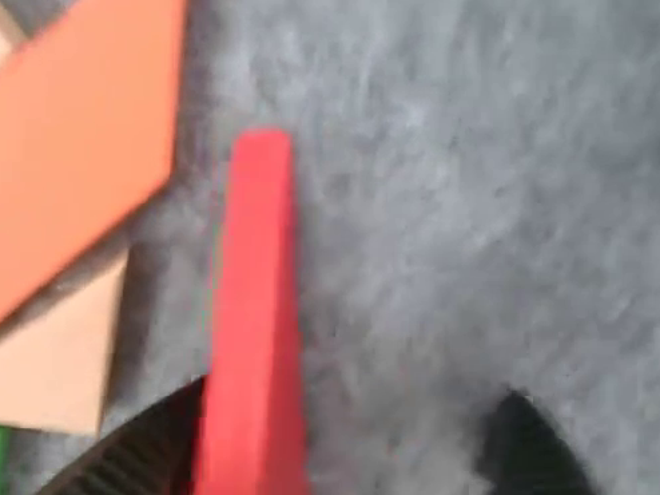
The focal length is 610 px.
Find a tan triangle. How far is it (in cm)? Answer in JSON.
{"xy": [40, 357], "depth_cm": 10.1}
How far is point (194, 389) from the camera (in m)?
0.112
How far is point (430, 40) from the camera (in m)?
0.095
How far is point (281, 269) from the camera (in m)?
0.094
